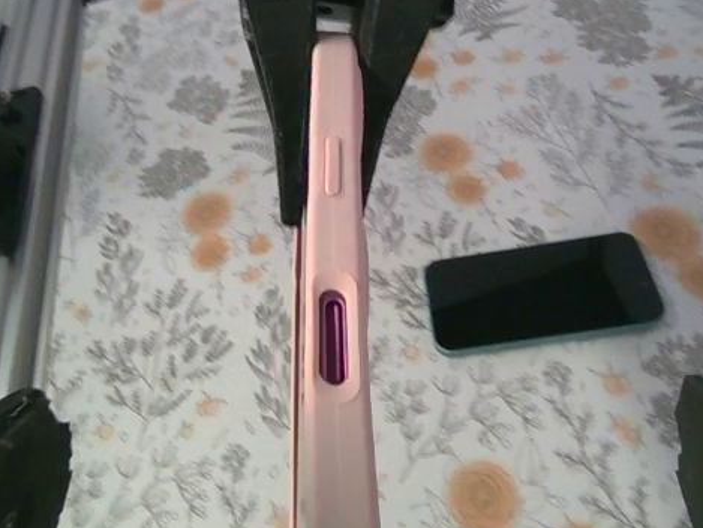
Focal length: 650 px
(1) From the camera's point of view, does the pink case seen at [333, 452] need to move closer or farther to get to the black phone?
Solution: farther
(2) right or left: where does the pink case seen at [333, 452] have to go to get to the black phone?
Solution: right
